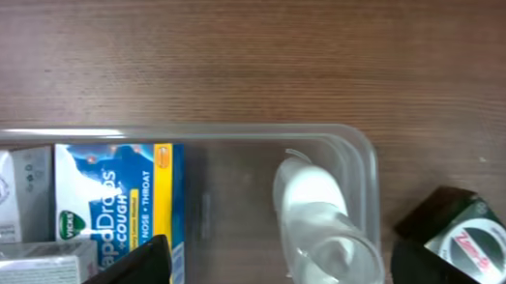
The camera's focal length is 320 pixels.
### Suppose a robot drags the small white box seen at x=15, y=169 a little to the right. Relative to the image, is that toward the centre or away from the centre?
toward the centre

### Suppose the small white box seen at x=15, y=169 moved straight down the image without any sideways drift. Would it end up in the left half of the frame?
yes

